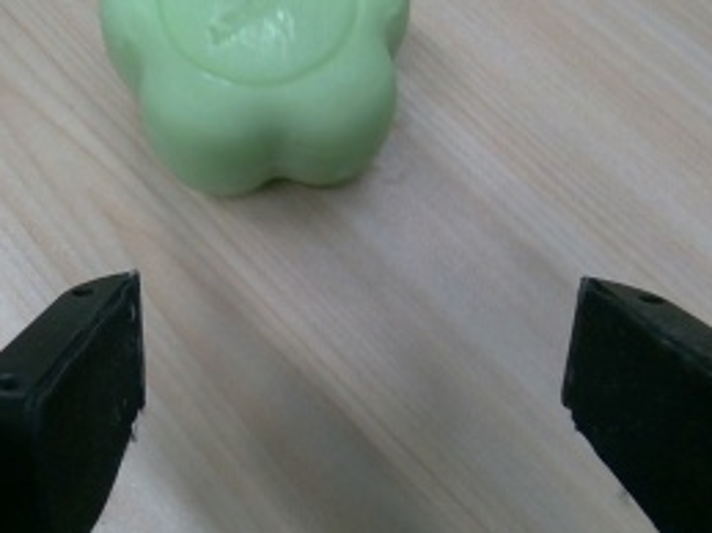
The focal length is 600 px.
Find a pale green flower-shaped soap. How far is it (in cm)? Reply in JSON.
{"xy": [254, 20], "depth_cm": 11.4}
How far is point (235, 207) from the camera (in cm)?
14.4
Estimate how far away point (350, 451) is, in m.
0.131
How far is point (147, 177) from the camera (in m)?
0.145
